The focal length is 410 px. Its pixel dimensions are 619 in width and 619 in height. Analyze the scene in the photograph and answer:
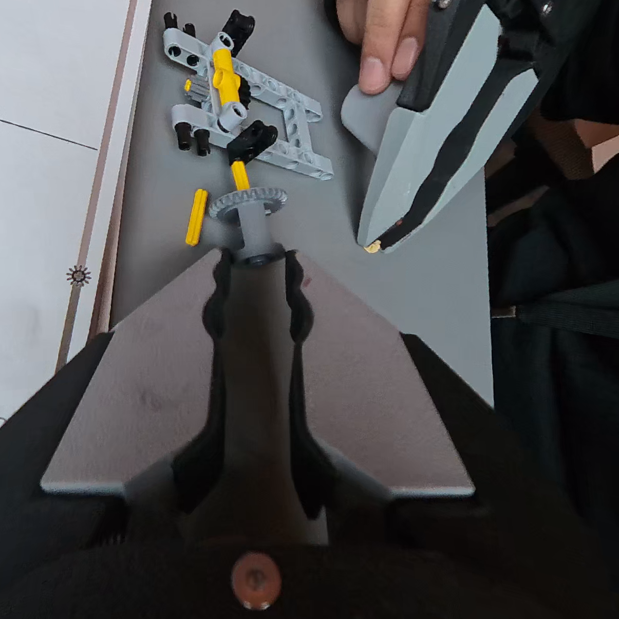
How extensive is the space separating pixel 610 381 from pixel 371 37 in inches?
9.15

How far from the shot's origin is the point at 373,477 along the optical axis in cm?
6.8

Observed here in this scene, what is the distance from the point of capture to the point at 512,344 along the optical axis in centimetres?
30.8

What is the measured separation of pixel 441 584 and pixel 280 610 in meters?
0.020

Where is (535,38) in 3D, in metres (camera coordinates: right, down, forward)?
(0.093, -0.115, 0.183)

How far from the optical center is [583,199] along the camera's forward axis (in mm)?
329

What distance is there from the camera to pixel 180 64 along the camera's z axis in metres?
0.163

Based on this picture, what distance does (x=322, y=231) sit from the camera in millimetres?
198

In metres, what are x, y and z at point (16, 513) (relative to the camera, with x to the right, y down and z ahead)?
(-0.043, 0.030, 0.057)

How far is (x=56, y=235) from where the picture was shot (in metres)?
0.112

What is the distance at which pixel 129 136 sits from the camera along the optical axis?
13.9cm

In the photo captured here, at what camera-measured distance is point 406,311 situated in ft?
0.739

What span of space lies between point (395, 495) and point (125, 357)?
5.8 centimetres

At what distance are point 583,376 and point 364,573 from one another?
27.0 centimetres

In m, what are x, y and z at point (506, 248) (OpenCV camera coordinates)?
(0.150, -0.049, 0.343)

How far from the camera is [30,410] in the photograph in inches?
2.78
